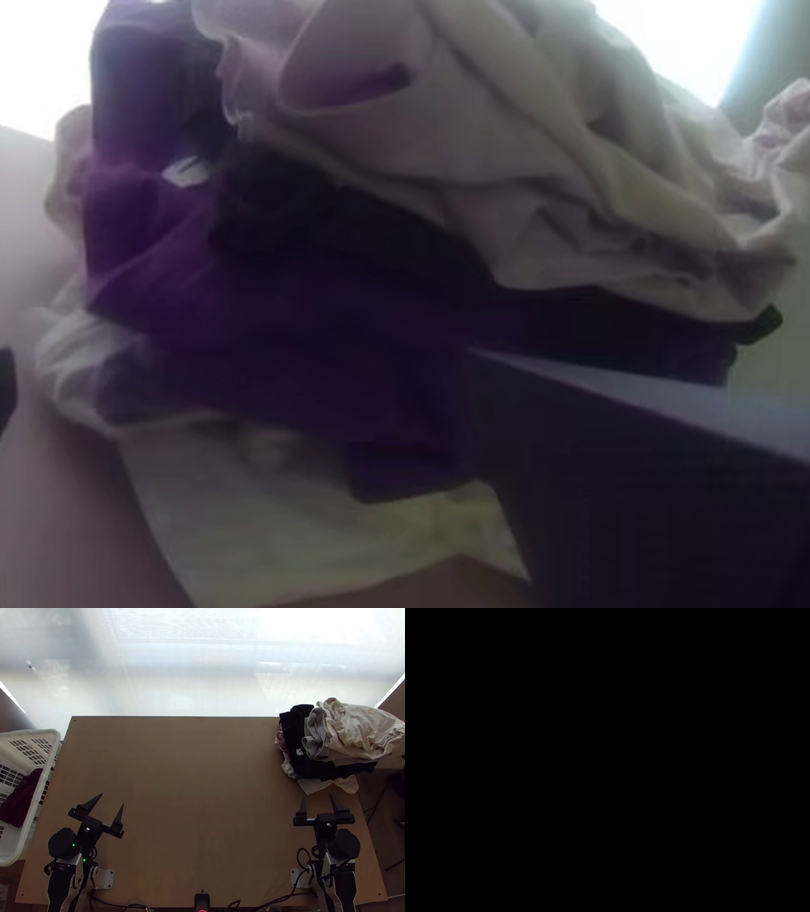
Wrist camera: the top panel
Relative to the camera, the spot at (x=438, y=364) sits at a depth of 257 mm.
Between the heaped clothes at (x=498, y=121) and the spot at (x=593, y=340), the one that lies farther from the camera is the spot at (x=593, y=340).
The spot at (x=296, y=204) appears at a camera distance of 224 mm.
